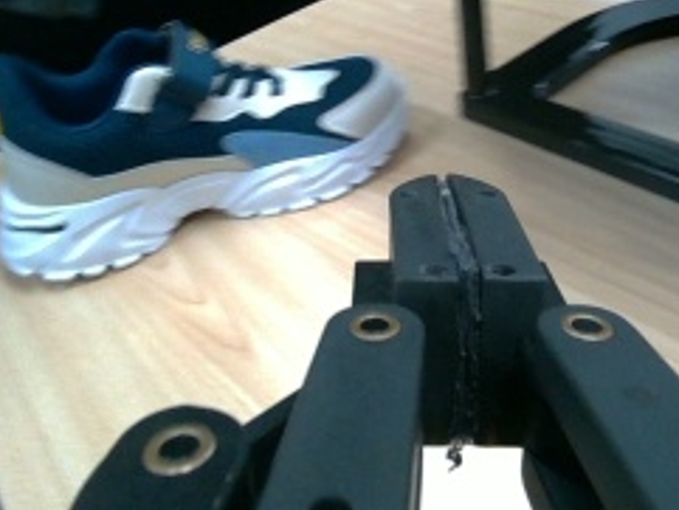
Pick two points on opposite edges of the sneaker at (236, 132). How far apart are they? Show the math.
Real span ≈ 20.0 cm
Opposite edges: (3, 171), (404, 104)
Span in the image = √((404 - 3)² + (171 - 104)²) = 407 px
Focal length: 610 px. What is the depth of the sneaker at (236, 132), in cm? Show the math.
Depth = focal length · real span / span in the image = 610 · 20.0 / 407 = 30.0 cm
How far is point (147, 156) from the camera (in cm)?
28.7
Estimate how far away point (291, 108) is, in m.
0.310
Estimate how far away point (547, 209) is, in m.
0.292
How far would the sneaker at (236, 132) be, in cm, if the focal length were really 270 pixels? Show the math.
Depth = focal length · real span / span in the image = 270 · 20.0 / 407 = 13.3 cm
